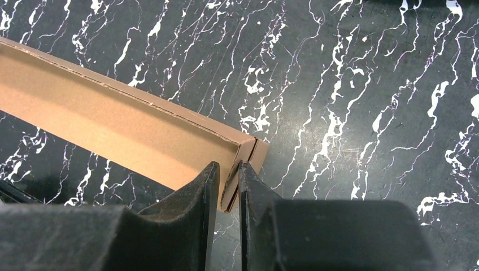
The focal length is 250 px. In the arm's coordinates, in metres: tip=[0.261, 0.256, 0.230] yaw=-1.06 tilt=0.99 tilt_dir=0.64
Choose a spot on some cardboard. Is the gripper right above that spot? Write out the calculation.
Cardboard: pixel (138, 130)
Going straight down, the gripper lands at: (261, 164)
Offset right in the image ≈ -0.077 m
Offset up in the image ≈ 0.029 m
Image right, in the arm's axes = (cos(yaw), sin(yaw)) = (cos(-1.06), sin(-1.06)) = (0.489, -0.872)
Image up, in the arm's axes = (-sin(yaw), cos(yaw)) = (0.872, 0.489)
Move = offset right · image right + offset up · image up = -0.077 · (0.489, -0.872) + 0.029 · (0.872, 0.489) = (-0.012, 0.081) m
New position = tip + move = (0.261, 0.256) + (-0.012, 0.081) = (0.249, 0.337) m
Distance to move = √((-0.012)² + 0.081²) = 0.082 m
Lined up (within 0.02 m)? 0.082 ≥ 0.02, so no
